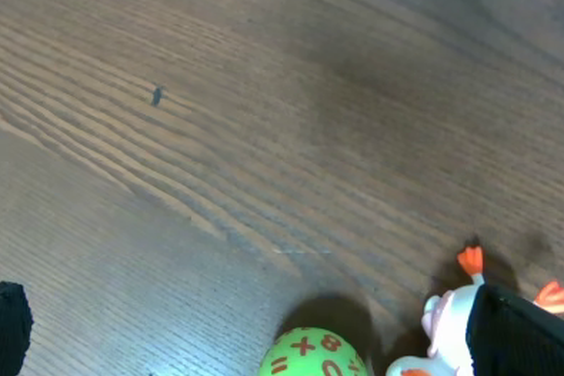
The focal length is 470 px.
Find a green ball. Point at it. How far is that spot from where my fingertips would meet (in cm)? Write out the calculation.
Where the fingertips would meet: at (235, 309), depth ≈ 9.5 cm
Green ball: at (311, 370), depth ≈ 25.1 cm
Ahead = object depth − fingertip depth = 25.1 − 9.5 = 15.6 cm
Right of the fingertips ≈ 4.0 cm
Down from the fingertips ≈ 8.9 cm
Total distance = √(ahead² + right² + down²) = √(15.6² + 4.0² + 8.9²) = 18.4 cm
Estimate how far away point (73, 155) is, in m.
0.356
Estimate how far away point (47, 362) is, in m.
0.326
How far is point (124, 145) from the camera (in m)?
0.352
